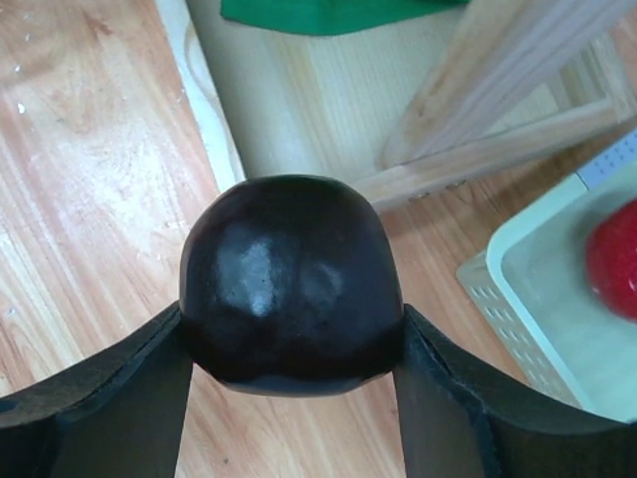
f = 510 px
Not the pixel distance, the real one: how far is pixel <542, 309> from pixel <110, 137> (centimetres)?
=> 29.3
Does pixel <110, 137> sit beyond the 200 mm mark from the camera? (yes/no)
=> yes
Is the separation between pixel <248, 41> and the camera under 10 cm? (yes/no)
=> no
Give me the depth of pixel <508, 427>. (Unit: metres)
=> 0.060
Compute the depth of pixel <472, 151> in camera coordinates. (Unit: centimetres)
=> 27.4
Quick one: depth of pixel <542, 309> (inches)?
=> 12.5
